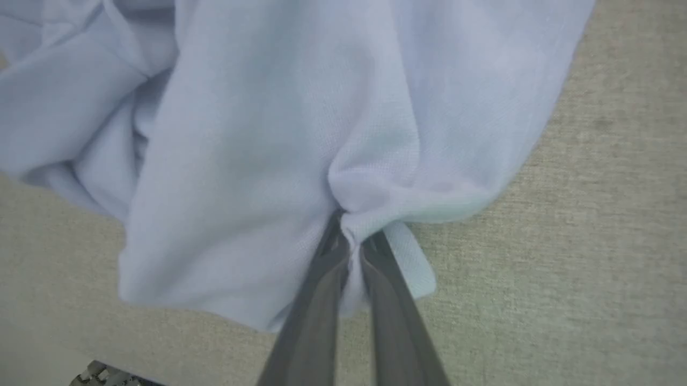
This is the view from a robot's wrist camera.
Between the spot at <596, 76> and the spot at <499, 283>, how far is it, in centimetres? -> 8.9 cm
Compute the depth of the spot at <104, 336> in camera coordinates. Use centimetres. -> 16.9 cm
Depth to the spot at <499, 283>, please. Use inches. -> 4.3 in
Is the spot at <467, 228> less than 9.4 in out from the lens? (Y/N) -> Y
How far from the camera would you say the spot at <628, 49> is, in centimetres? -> 9.7 cm
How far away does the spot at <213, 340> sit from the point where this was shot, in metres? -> 0.147 m
